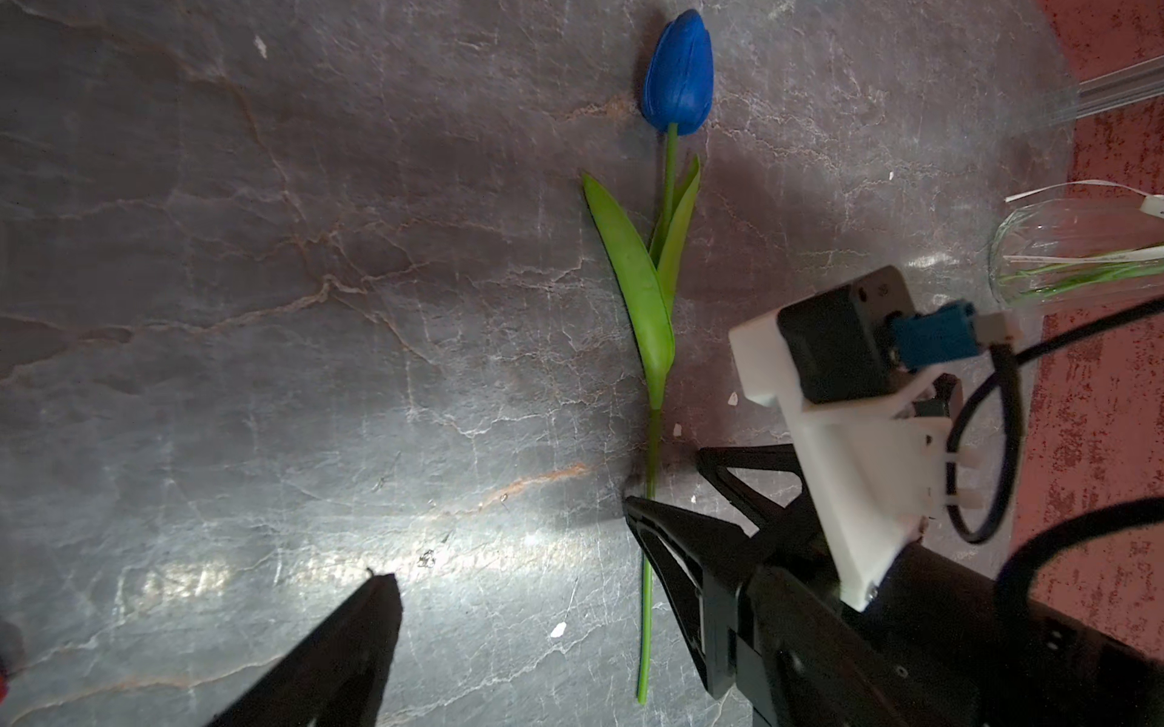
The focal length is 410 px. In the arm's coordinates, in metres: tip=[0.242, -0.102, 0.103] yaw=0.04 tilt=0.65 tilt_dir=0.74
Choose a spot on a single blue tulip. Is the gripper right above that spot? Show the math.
Single blue tulip: pixel (679, 73)
Going straight down, the gripper lands at: (467, 472)
Offset right in the picture ~ 0.097 m
Offset up in the picture ~ 0.169 m
Picture right, in the arm's axes = (cos(yaw), sin(yaw)) = (cos(0.04), sin(0.04)) = (0.999, 0.040)
Picture up, in the arm's axes = (-sin(yaw), cos(yaw)) = (-0.040, 0.999)
Move = offset right * picture right + offset up * picture up = 0.097 * (0.999, 0.040) + 0.169 * (-0.040, 0.999) = (0.090, 0.173) m
Goal = tip + move = (0.242, -0.102) + (0.090, 0.173) = (0.332, 0.071) m
Distance to move = sqrt(0.090**2 + 0.173**2) = 0.195 m
Lined up (within 0.02 m)? 0.195 >= 0.02, so no
